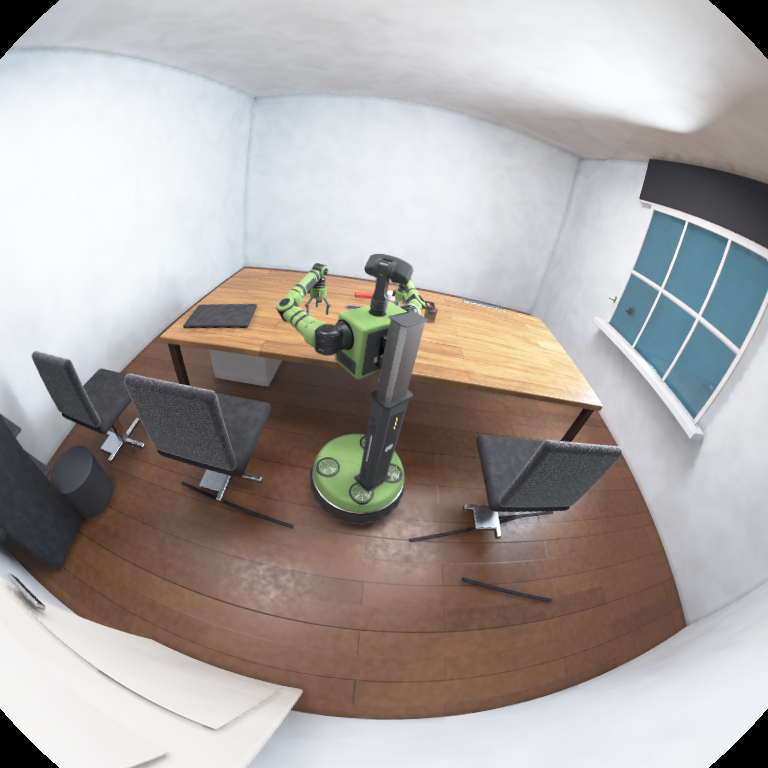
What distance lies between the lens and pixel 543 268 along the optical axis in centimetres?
444.9

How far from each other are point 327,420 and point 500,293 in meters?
3.986

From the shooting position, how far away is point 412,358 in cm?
113.6

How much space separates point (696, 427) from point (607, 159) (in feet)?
12.049

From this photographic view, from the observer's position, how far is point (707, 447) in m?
1.396

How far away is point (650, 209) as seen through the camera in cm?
201.9

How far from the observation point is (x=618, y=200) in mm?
2527

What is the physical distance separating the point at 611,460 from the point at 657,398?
1.918m

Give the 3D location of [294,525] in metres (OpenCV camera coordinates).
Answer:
(-0.518, 0.819, 1.572)

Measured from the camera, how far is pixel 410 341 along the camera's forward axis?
106.1cm

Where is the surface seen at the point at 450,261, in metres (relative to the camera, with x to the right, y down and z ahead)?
(1.075, -1.981, 4.551)

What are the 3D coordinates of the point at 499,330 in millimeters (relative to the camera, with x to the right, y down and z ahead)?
(934, -433, 2305)

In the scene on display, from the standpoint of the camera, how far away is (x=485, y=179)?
3660 millimetres

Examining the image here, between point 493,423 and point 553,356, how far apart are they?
0.788 metres

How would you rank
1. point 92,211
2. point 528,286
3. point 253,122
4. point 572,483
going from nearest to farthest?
1. point 572,483
2. point 92,211
3. point 253,122
4. point 528,286

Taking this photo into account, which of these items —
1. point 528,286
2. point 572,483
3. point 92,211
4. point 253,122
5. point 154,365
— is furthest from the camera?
point 528,286

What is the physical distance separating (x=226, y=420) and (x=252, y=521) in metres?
0.621

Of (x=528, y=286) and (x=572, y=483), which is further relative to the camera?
(x=528, y=286)

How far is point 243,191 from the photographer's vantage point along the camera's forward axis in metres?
3.813

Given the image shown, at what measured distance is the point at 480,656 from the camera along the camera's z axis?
107.4 centimetres

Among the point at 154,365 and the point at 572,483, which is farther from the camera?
the point at 154,365

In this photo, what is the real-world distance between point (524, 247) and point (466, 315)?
298.2cm

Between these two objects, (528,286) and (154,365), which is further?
(528,286)
